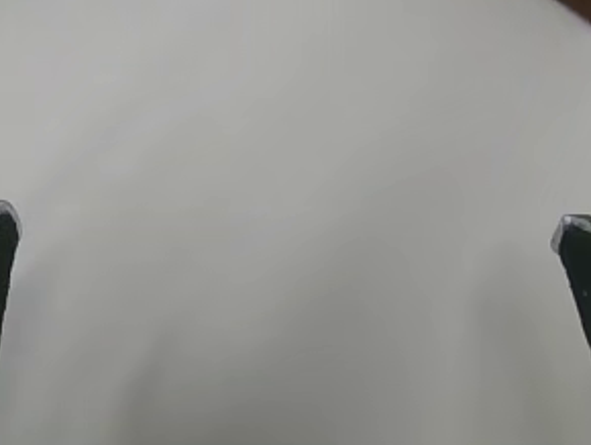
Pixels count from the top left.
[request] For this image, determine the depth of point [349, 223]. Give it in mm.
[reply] 131
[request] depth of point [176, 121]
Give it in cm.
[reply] 13.8
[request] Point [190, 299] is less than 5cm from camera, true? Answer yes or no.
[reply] No
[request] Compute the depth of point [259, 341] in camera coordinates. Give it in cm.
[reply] 12.1
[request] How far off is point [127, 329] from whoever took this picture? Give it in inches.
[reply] 4.7
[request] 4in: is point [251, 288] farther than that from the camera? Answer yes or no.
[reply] Yes
